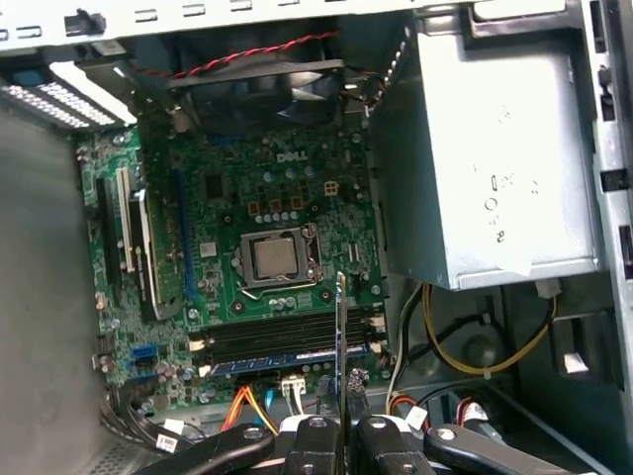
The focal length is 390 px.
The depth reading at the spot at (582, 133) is 198 mm.
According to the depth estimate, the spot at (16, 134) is 270 mm from the camera.
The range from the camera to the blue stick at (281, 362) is 307 mm.
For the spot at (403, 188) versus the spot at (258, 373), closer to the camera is the spot at (403, 188).
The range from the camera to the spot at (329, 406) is 132 mm.
